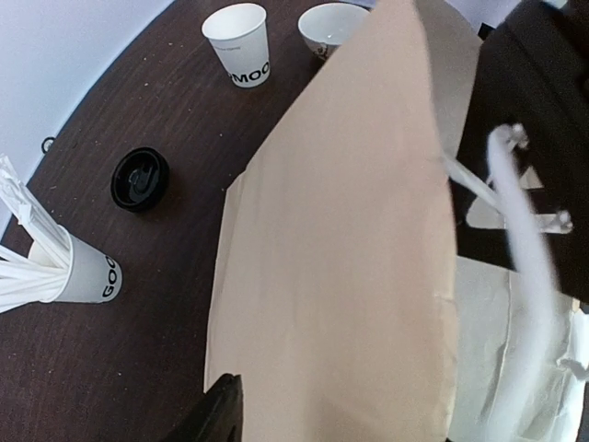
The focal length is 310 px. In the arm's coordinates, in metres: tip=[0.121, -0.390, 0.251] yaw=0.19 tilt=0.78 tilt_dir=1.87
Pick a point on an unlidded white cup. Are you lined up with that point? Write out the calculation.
Unlidded white cup: at (234, 29)
Spot straight below the gripper: (327, 355)
Error right in the image ≈ -0.114 m
Error up in the image ≈ 0.402 m
Image right, in the arm's axes = (cos(yaw), sin(yaw)) = (cos(0.19), sin(0.19)) = (0.982, 0.189)
Image up, in the arm's axes = (-sin(yaw), cos(yaw)) = (-0.189, 0.982)
Move = error right × image right + error up × image up = -0.114 × (0.982, 0.189) + 0.402 × (-0.189, 0.982) = (-0.188, 0.373) m
Goal = tip + move = (0.121, -0.390) + (-0.188, 0.373) = (-0.067, -0.017) m
Length of the move = √((-0.188)² + 0.373²) = 0.418 m
Lined up (within 0.02 m)? 0.418 ≥ 0.02, so no
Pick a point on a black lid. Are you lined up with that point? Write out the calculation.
Black lid: at (142, 174)
Spot straight below the gripper: (327, 355)
Error right in the image ≈ -0.250 m
Error up in the image ≈ 0.221 m
Image right, in the arm's axes = (cos(yaw), sin(yaw)) = (cos(0.19), sin(0.19)) = (0.982, 0.189)
Image up, in the arm's axes = (-sin(yaw), cos(yaw)) = (-0.189, 0.982)
Move = error right × image right + error up × image up = -0.250 × (0.982, 0.189) + 0.221 × (-0.189, 0.982) = (-0.287, 0.170) m
Goal = tip + move = (0.121, -0.390) + (-0.287, 0.170) = (-0.166, -0.220) m
Length of the move = √((-0.287)² + 0.170²) = 0.334 m
Lined up (within 0.02 m)? 0.334 ≥ 0.02, so no
